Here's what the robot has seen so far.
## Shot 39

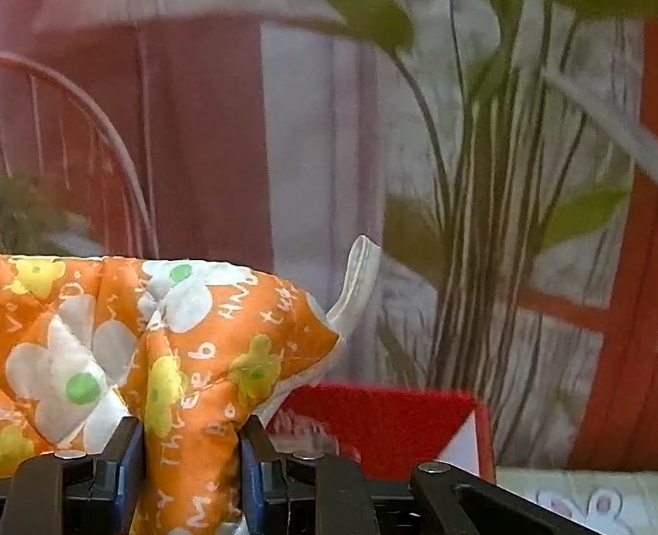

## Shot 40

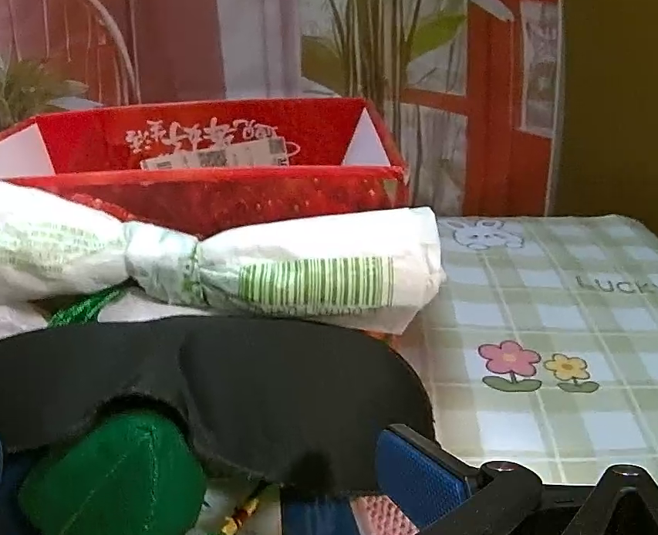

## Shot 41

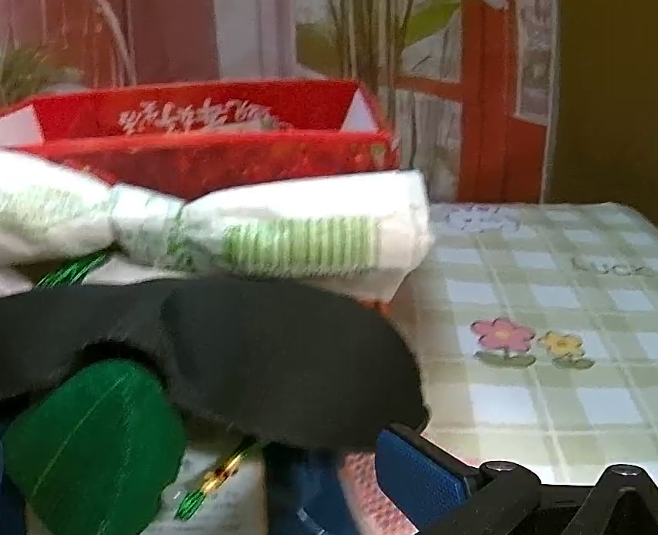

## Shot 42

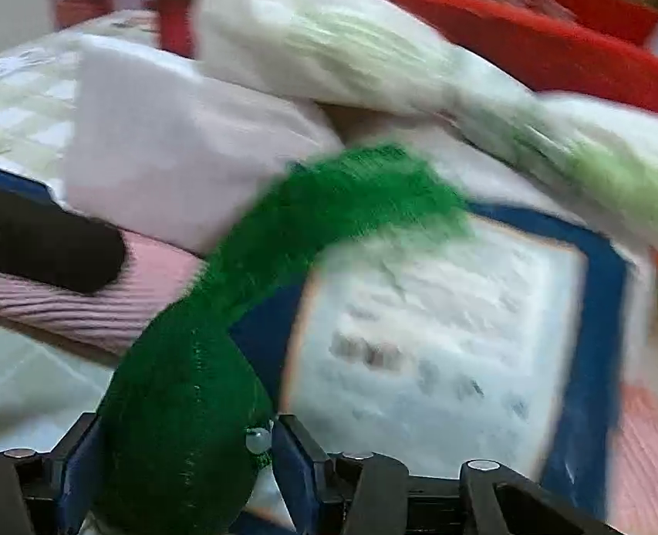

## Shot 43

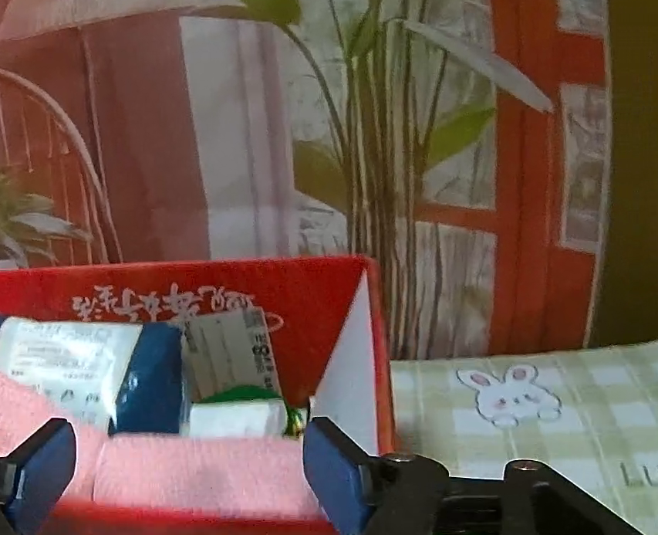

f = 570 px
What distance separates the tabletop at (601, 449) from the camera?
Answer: About 372 mm.
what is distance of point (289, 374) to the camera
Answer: About 405 mm.
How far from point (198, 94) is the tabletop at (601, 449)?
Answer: About 466 mm.
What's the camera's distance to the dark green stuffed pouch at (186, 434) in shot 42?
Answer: About 126 mm.
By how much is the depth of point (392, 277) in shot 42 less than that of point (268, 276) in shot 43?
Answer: 193 mm.
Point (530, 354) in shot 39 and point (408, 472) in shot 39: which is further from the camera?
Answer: Point (530, 354) in shot 39.
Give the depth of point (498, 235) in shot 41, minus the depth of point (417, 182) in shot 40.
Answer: -159 mm.
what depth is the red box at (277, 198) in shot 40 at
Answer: About 278 mm.
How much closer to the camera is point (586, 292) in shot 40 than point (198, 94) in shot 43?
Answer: 83 mm.
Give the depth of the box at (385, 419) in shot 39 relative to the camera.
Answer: About 294 mm.
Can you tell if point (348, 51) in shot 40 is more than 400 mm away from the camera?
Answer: Yep.
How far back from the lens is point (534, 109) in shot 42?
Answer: About 210 mm.
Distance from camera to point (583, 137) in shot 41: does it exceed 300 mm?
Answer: Yep.
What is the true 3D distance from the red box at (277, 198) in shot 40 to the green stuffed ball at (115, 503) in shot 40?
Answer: About 166 mm.
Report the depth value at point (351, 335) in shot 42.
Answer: About 183 mm.
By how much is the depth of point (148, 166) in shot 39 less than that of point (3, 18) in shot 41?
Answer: 166 mm.
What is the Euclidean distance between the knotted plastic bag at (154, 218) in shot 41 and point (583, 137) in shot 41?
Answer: About 566 mm.
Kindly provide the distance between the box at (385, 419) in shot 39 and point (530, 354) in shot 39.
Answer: About 206 mm.
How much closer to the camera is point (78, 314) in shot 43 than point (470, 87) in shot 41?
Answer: 230 mm.
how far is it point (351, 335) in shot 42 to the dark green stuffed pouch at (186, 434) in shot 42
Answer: About 71 mm.
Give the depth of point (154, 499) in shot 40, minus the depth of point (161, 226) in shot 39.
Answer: -351 mm.
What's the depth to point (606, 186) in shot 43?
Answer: About 499 mm.
